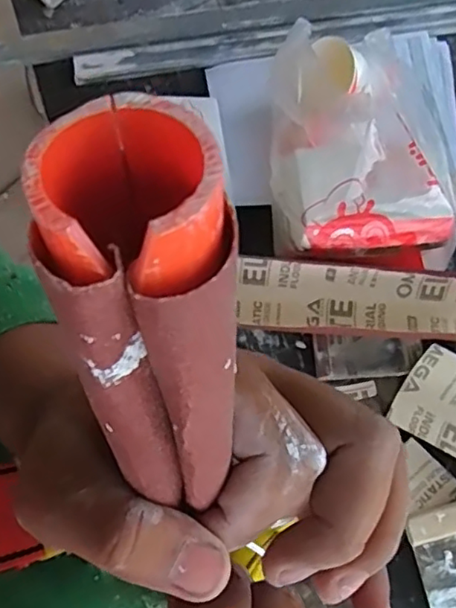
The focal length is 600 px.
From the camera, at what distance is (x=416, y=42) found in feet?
2.633

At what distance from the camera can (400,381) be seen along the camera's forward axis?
682 millimetres

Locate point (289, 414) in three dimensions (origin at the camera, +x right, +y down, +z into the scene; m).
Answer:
(0.017, 0.031, 0.162)

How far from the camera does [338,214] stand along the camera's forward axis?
0.607 meters

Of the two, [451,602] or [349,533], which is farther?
[451,602]

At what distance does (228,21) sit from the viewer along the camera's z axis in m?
0.816

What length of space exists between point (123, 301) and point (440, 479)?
0.645 metres

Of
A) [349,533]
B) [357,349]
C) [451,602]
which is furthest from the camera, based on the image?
[357,349]

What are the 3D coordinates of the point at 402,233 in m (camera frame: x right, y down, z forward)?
(0.180, -0.070, 0.629)

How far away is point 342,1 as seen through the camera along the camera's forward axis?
2.676 feet

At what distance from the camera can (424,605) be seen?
0.607 meters

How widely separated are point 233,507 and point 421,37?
798 millimetres

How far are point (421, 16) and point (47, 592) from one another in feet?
2.678

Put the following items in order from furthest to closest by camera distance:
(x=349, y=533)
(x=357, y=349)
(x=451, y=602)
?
1. (x=357, y=349)
2. (x=451, y=602)
3. (x=349, y=533)

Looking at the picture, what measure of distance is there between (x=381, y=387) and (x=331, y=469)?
0.540 m

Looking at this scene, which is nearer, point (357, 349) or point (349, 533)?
point (349, 533)

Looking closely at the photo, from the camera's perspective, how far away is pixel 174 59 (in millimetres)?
804

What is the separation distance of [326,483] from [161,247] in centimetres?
11.2

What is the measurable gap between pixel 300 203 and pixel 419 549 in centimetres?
38.4

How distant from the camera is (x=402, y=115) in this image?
0.664 metres

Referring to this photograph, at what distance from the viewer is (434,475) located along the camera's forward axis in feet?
2.125

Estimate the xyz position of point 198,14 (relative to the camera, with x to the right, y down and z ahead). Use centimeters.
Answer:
(-4.0, -37.8, 82.7)

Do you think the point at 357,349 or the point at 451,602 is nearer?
the point at 451,602
